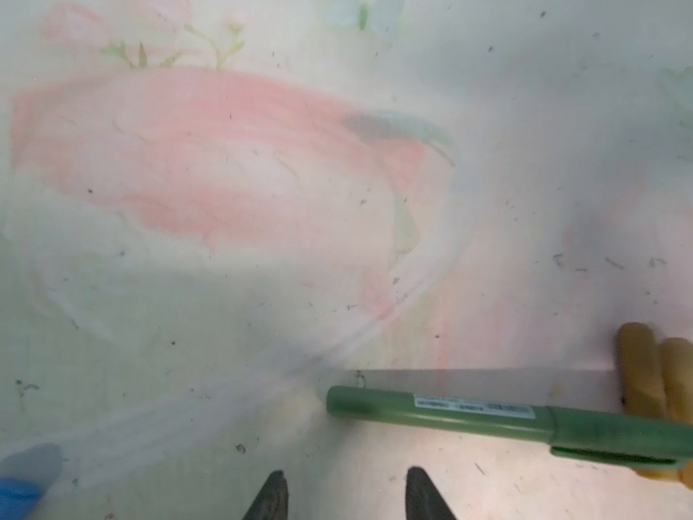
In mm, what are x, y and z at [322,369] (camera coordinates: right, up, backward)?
(-9, -39, -121)

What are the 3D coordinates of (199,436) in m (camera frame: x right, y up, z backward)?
(-0.051, -0.057, -0.108)

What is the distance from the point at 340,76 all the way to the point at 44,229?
0.135 metres

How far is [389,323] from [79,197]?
0.127 metres

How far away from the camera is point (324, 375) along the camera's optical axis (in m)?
0.121

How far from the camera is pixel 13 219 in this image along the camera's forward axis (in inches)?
4.74

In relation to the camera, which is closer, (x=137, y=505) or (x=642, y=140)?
(x=137, y=505)

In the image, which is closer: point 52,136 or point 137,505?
point 137,505

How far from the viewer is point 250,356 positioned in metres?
0.119

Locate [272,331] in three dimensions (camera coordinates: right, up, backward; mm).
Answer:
(-28, -26, -123)

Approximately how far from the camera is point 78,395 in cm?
10.6

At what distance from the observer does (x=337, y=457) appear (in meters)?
0.112

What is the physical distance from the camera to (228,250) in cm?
13.0

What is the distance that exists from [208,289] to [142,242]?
0.030m

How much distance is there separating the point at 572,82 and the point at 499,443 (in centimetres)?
18.2

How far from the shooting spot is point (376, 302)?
0.133 metres

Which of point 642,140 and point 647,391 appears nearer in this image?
point 647,391

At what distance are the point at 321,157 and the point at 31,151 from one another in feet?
0.363

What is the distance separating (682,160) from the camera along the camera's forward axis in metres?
0.187

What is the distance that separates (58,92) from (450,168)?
167mm

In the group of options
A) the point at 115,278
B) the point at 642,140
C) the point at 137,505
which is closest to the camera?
the point at 137,505

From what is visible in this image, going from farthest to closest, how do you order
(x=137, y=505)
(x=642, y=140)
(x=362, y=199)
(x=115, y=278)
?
1. (x=642, y=140)
2. (x=362, y=199)
3. (x=115, y=278)
4. (x=137, y=505)

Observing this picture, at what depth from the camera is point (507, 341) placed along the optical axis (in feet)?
0.449
